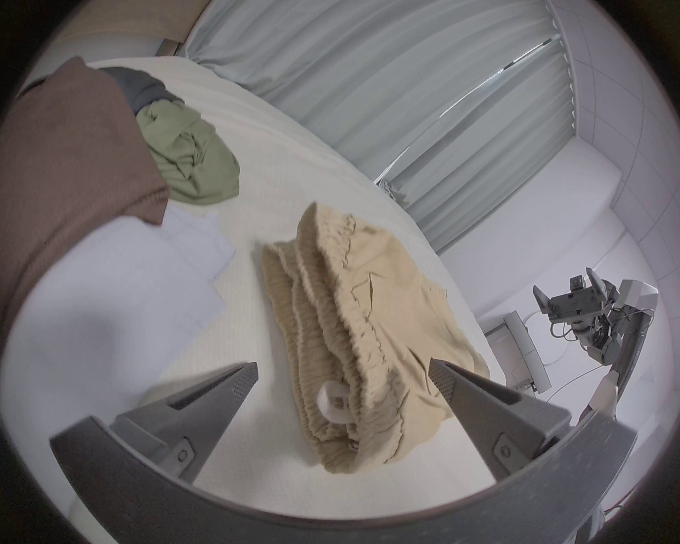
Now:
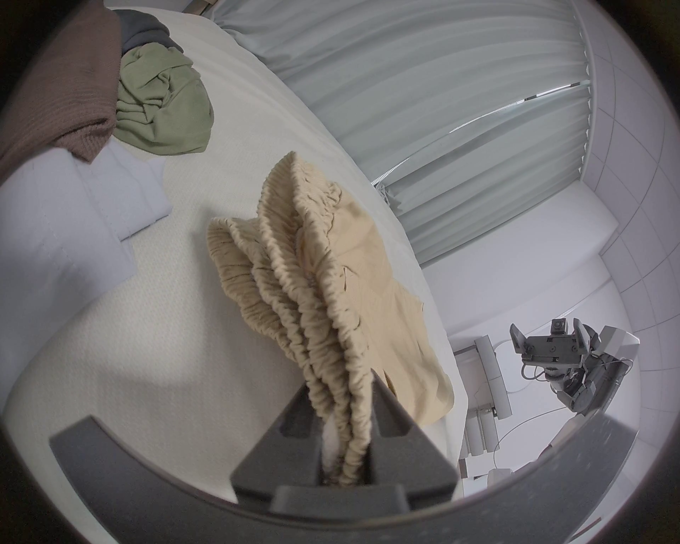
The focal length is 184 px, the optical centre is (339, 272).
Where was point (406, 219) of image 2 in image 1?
[413, 210]
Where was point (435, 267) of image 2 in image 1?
[452, 251]
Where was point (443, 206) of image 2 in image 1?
[448, 190]
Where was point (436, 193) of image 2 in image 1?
[439, 179]
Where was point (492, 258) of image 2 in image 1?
[506, 232]
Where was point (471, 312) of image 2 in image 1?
[496, 291]
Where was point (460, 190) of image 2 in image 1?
[462, 171]
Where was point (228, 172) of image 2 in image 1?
[262, 209]
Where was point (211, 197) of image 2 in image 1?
[257, 233]
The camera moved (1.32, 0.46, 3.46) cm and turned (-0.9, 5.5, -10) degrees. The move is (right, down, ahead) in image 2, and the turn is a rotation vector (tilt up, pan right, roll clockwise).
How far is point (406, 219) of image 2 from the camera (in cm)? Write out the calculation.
Same point in image 1: (413, 210)
Lens distortion: small
Without the rotation = (413, 210) rotated by (0.9, -5.5, 10) degrees = (403, 221)
Parallax in x = 403 - 406 = -3 px, too small to triangulate
Depth ≈ 157.9 cm
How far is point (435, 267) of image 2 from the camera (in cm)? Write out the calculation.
Same point in image 1: (452, 251)
Lens distortion: too large to triangulate
Depth ≈ 201.4 cm
